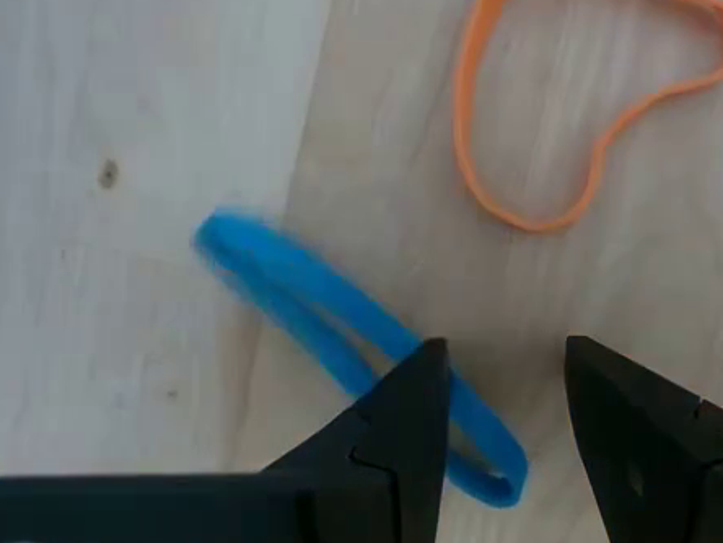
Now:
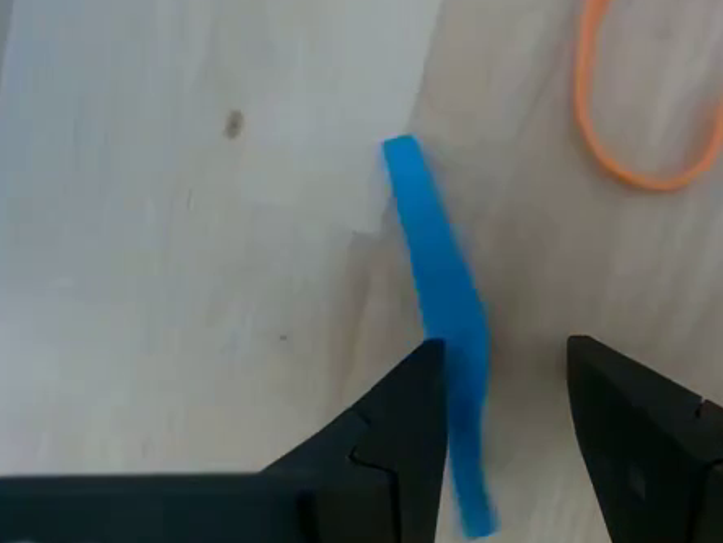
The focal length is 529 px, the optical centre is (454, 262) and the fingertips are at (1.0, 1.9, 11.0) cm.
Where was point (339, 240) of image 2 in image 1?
[225, 297]
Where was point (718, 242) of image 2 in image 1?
[602, 277]
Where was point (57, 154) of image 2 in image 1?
out of view
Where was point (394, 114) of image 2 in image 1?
[276, 170]
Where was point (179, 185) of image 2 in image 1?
[47, 241]
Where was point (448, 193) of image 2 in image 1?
[334, 243]
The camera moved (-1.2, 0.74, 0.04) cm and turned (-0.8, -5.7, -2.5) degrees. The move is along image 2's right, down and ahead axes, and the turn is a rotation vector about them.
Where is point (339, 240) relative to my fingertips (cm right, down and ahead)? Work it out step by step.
In image 1: (225, 297)
Lens distortion: small
Without the rotation = (225, 297) rotated by (0.8, 5.7, 2.5) degrees = (284, 280)
Parallax in x = 284 − 339 = -55 px
Pixels from centre = 284 − 454 = -170 px
Depth = (focal length × move right − pixels from centre × move ahead) / parallax = (529 × (-1.2) − (-170) × 0.04) / (-55) = (-634.8 − (-6.8)) / (-55) = -628 / (-55) = 11.4 cm
Right of the camera = (x − centre x) × depth / focal length = (339 − 454) × 11.4 / 529 = -2.5 cm
Down from the camera = (y − centre y) × depth / focal length = (240 − 262) × 11.4 / 529 = -0.5 cm
Offset = (right, down, depth) − fingertips = (-2.5, -0.5, 11.4) − (1.0, 1.9, 11.0) = (-3.5, -2.4, 0.4) cm
Would the fingertips close on that exact spot? no
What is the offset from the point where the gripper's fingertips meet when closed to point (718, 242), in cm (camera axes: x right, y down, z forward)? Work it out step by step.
In image 1: (602, 277)
Lens distortion: small
Without the rotation = (602, 277) rotated by (0.8, 5.7, 2.5) degrees = (660, 278)
Parallax in x = 660 − 718 = -58 px
Pixels from centre = 660 − 454 = 206 px
Depth = (focal length × move right − pixels from centre × move ahead) / parallax = (529 × (-1.2) − 206 × 0.04) / (-58) = (-634.8 − 8.24) / (-58) = -643.04 / (-58) = 11.1 cm
Right of the camera = (x − centre x) × depth / focal length = (718 − 454) × 11.1 / 529 = 5.5 cm
Down from the camera = (y − centre y) × depth / focal length = (242 − 262) × 11.1 / 529 = -0.4 cm
Offset = (right, down, depth) − fingertips = (5.5, -0.4, 11.1) − (1.0, 1.9, 11.0) = (4.5, -2.3, 0.1) cm
Would the fingertips close on that exact spot? no
